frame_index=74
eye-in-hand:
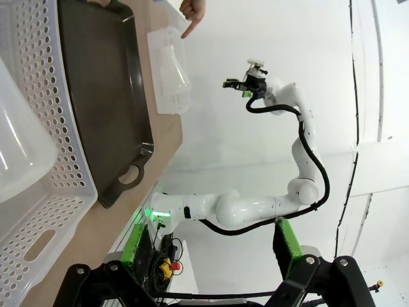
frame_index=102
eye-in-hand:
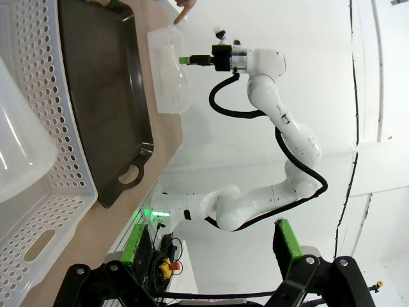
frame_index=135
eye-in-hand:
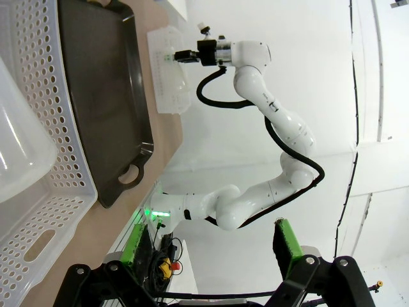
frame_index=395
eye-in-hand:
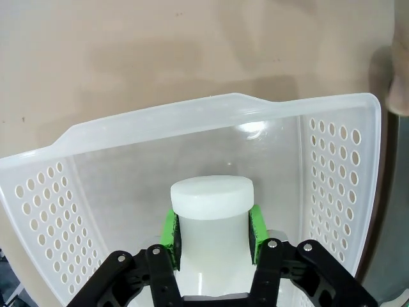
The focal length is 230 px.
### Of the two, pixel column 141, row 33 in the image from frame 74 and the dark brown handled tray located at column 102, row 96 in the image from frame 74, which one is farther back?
Pixel column 141, row 33 in the image from frame 74.

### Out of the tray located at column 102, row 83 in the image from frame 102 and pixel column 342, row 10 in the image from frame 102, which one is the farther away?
Pixel column 342, row 10 in the image from frame 102.

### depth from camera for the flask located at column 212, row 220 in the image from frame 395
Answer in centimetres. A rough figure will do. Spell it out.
Twelve centimetres.

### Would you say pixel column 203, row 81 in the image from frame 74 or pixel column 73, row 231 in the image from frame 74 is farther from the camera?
Pixel column 203, row 81 in the image from frame 74.

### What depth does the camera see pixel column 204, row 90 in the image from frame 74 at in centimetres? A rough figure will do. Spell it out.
One hundred sixty-four centimetres.

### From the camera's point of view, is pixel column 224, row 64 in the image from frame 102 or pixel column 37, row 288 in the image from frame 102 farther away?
Pixel column 224, row 64 in the image from frame 102.

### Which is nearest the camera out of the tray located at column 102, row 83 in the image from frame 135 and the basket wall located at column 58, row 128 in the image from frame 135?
The basket wall.

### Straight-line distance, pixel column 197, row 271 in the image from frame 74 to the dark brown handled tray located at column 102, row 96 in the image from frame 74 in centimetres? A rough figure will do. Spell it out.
Two hundred seventeen centimetres.

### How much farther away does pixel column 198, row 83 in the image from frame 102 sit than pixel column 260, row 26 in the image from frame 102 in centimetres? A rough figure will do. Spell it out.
Twenty-four centimetres.

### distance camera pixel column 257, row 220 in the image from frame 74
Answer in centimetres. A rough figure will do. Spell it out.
Ninety-six centimetres.

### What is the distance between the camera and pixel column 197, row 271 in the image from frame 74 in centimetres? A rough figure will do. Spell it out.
Two hundred sixteen centimetres.

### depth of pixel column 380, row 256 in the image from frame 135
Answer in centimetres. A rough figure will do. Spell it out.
One hundred eighty-nine centimetres.

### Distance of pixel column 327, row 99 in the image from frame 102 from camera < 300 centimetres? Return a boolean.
True

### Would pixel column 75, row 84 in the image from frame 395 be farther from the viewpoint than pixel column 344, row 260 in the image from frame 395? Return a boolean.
True

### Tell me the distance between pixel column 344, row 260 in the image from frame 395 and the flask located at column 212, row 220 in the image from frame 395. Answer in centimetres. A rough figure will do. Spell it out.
Ten centimetres.

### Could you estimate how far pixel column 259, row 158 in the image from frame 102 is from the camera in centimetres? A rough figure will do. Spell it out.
One hundred seventy-seven centimetres.

